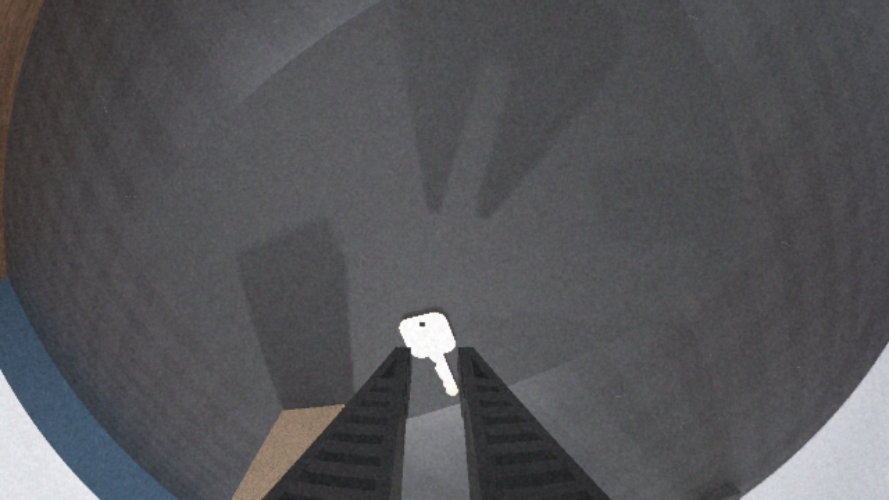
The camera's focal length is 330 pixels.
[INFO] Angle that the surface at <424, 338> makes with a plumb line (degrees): 90 degrees
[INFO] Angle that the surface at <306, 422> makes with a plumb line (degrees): 0 degrees
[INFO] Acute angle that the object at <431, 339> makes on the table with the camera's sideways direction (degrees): 72 degrees
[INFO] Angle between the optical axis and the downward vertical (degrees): 20 degrees
